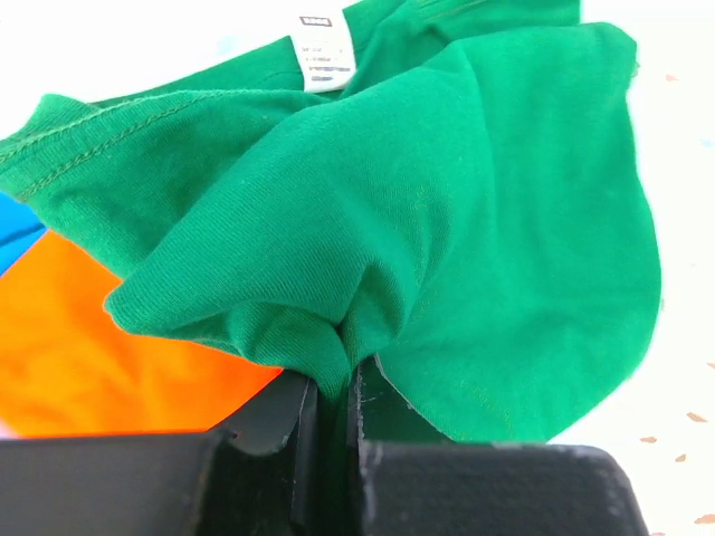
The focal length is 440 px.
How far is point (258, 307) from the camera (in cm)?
10.0
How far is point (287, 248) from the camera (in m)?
0.102
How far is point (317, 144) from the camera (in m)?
0.113
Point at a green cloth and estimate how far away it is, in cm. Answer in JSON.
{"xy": [440, 217], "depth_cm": 13.8}
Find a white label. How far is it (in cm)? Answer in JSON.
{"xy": [321, 32], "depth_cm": 21.8}
